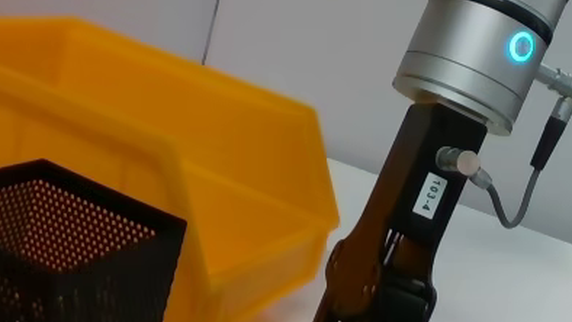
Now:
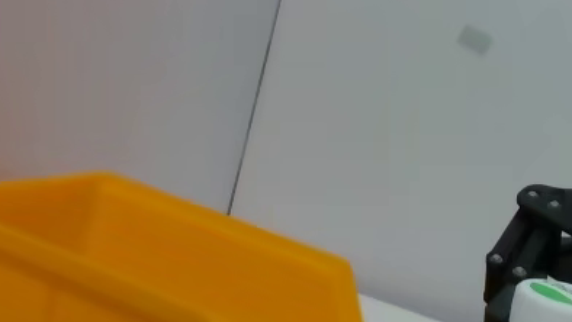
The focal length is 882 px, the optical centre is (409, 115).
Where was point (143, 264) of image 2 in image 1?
[112, 108]
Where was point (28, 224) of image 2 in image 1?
out of view
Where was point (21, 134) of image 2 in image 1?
out of view
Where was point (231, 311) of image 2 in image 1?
[199, 154]
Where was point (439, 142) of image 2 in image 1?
[410, 12]
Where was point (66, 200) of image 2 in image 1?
[33, 41]
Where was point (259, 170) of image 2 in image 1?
[230, 35]
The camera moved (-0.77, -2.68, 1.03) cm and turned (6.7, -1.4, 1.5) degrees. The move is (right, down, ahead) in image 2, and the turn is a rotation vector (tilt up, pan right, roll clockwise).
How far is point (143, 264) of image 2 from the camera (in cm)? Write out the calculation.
In image 1: (112, 108)
Lens distortion: small
Without the rotation = (112, 108) rotated by (-6.7, 1.4, -1.5) degrees = (135, 219)
Shift in y = 219 - 264 = -45 px
Pixels from centre = 219 - 115 = 104 px
Depth = (focal length * move down - pixels from centre * move ahead) / shift = (882 * (-2.68) - 104 * 1.03) / (-45) = (-2363.76 - 107.12) / (-45) = -2470.88 / (-45) = 54.9 cm
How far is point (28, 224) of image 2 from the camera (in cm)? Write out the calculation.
In image 1: out of view, so can't triangulate
Depth by eye ≈ 51.3 cm
